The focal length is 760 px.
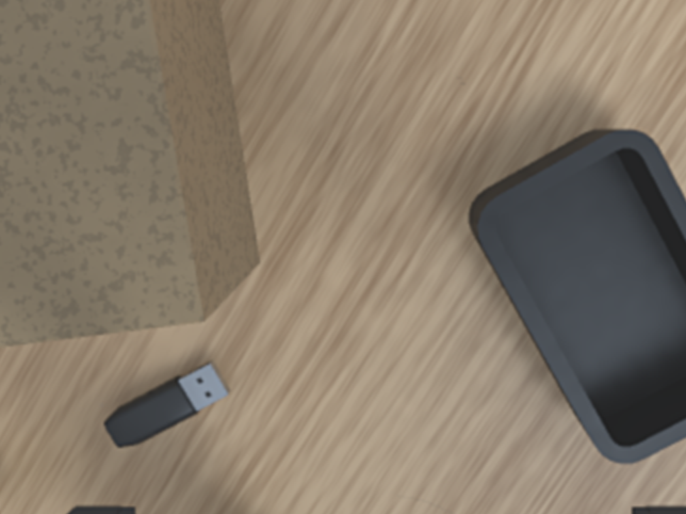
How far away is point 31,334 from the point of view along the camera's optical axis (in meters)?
0.174

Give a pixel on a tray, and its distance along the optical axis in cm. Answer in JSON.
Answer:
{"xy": [620, 292], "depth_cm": 23.9}

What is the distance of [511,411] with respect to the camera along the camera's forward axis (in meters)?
0.251

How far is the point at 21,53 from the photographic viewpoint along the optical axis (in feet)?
0.538

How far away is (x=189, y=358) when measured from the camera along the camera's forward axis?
0.255 meters

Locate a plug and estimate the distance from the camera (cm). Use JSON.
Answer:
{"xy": [166, 405], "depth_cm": 24.9}

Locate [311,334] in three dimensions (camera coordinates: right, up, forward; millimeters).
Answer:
(-10, -25, 251)

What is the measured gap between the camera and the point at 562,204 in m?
0.236

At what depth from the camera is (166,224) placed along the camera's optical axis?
168mm

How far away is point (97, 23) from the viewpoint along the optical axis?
16.2 cm

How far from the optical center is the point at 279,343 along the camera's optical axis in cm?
25.2
